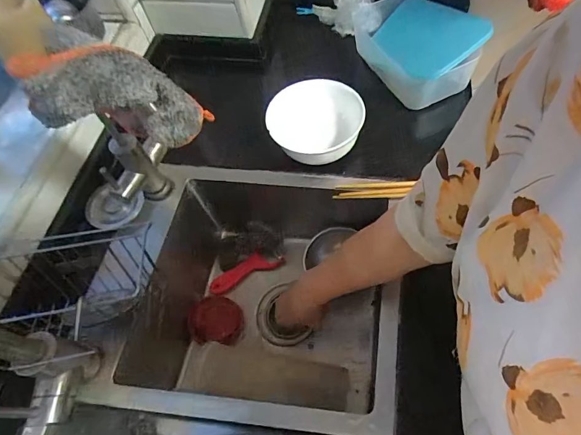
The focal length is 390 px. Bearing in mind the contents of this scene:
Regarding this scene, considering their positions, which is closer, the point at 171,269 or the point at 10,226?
the point at 10,226

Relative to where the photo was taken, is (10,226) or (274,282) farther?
(274,282)

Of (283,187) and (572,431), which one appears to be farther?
(283,187)

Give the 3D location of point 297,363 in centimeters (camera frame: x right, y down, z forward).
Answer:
(1.3, 23.0, 61.2)

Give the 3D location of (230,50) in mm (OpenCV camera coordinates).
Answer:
(-114, -331, 785)

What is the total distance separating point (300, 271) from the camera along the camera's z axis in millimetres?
774

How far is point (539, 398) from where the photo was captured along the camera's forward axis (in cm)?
22.3

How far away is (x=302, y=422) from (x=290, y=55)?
670 mm

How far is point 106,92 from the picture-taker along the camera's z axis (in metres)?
0.360

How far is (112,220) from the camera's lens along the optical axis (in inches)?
24.72

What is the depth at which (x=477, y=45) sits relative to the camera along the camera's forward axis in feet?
1.835

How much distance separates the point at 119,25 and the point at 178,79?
14.9 centimetres

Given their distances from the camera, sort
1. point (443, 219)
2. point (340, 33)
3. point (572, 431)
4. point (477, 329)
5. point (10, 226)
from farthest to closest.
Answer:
point (340, 33) → point (10, 226) → point (443, 219) → point (477, 329) → point (572, 431)

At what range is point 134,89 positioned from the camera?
14.01 inches

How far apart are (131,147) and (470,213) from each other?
45.8 cm

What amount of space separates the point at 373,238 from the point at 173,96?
0.833 ft

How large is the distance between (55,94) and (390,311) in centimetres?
40.1

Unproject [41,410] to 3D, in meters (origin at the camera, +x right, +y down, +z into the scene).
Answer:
(-0.258, 0.203, 0.449)

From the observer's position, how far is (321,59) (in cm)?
79.9

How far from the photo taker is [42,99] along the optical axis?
0.344 meters

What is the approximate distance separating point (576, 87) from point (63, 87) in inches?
14.62

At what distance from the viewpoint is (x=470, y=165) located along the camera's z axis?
0.284m

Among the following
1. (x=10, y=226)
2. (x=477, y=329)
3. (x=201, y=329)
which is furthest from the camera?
(x=201, y=329)
